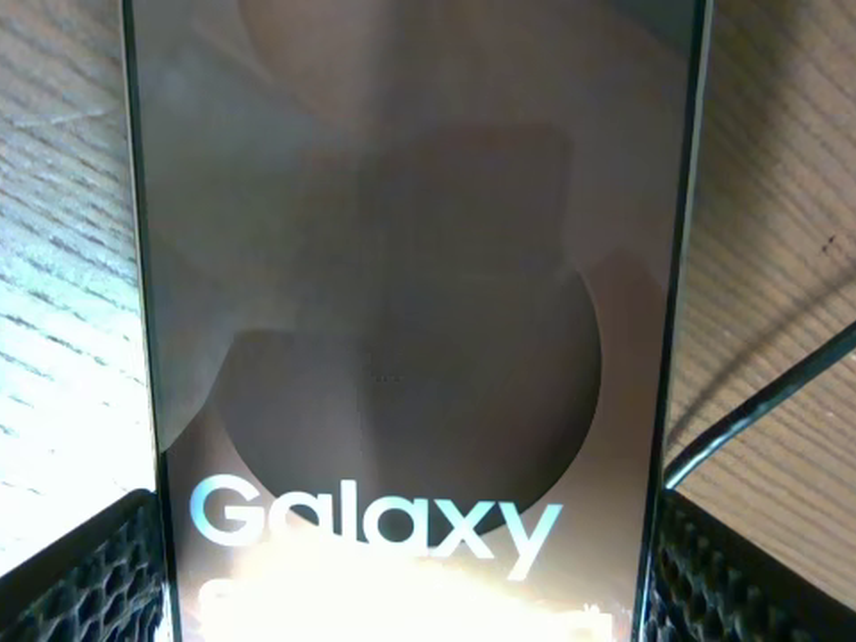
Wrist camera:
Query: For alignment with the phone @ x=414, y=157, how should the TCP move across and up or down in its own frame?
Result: 2 mm to the right and 59 mm up
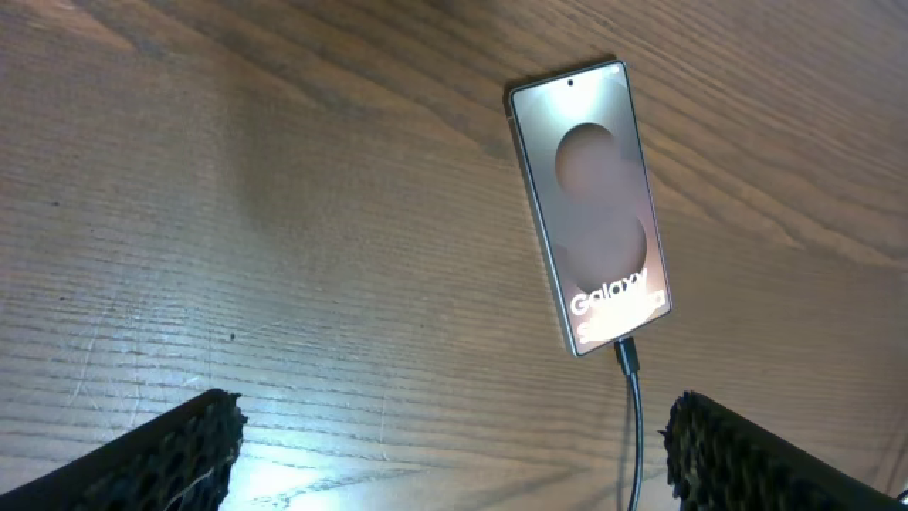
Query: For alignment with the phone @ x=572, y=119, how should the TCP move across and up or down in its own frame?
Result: 64 mm to the right and 28 mm up
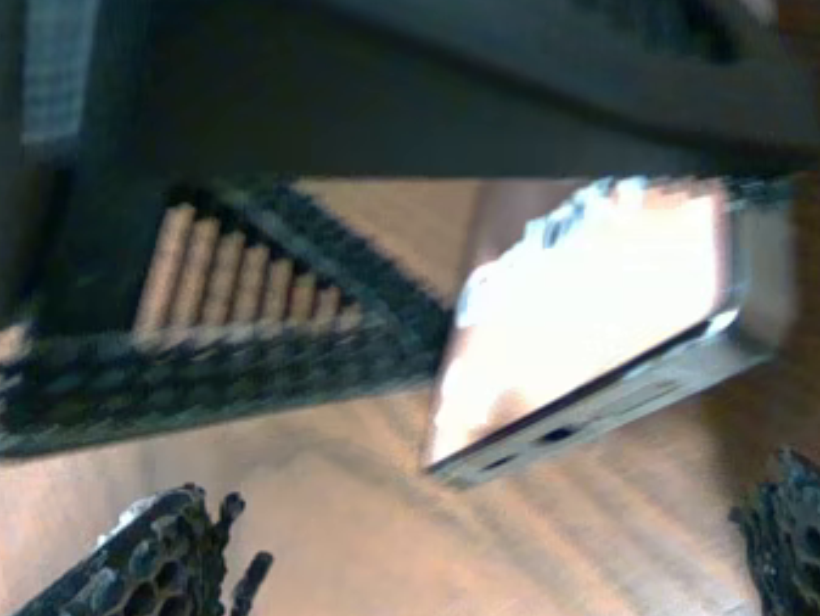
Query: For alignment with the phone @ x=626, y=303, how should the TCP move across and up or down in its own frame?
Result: 21 mm to the right and 24 mm up
